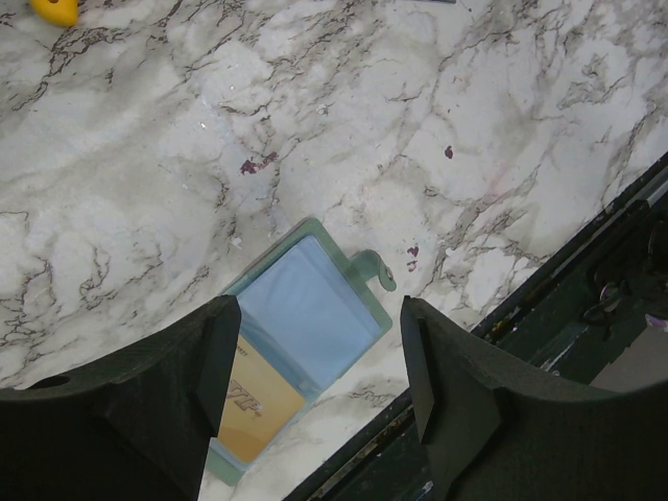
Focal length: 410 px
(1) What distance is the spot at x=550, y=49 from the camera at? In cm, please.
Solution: 33.6 cm
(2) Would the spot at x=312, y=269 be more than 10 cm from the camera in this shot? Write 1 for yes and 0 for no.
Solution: 1
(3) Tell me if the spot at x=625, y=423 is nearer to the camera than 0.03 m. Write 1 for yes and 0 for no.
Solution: 0
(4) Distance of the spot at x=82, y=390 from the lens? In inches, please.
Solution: 2.5 in
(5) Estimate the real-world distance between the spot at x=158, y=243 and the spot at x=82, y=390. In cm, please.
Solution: 18.9 cm
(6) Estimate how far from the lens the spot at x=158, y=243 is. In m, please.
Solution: 0.238 m
